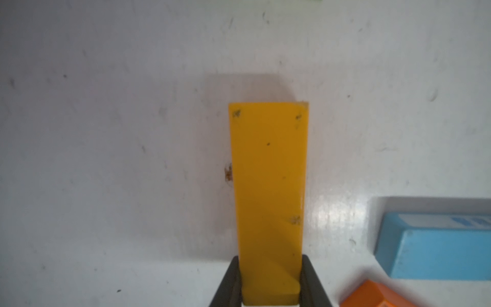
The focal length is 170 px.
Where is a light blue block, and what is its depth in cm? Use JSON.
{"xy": [428, 246], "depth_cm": 8.0}
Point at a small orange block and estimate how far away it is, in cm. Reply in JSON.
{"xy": [372, 294], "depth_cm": 9.8}
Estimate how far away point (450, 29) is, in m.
0.07
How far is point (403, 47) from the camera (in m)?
0.07
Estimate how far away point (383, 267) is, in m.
0.09
